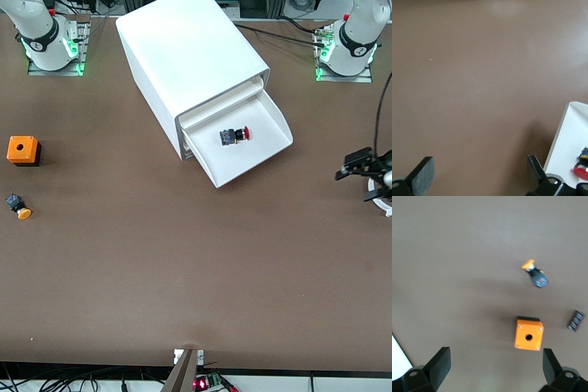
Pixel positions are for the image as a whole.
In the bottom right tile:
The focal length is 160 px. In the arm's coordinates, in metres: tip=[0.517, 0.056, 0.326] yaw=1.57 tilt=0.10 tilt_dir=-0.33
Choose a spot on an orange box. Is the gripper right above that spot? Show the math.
Orange box: pixel (529, 333)
Where the gripper would land: (507, 291)
Offset right in the image ≈ 0.064 m
Offset up in the image ≈ -0.111 m
Image right, in the arm's axes = (cos(yaw), sin(yaw)) = (cos(1.57), sin(1.57)) = (0.001, 1.000)
Image up, in the arm's axes = (-sin(yaw), cos(yaw)) = (-1.000, 0.001)
Move = offset right × image right + offset up × image up = 0.064 × (0.001, 1.000) + (-0.111) × (-1.000, 0.001) = (0.111, 0.064) m
New position = tip + move = (0.517, 0.056) + (0.111, 0.064) = (0.628, 0.120) m
Length of the move = √(0.111² + 0.064²) = 0.128 m
Lined up (within 0.02 m)? 0.128 ≥ 0.02, so no
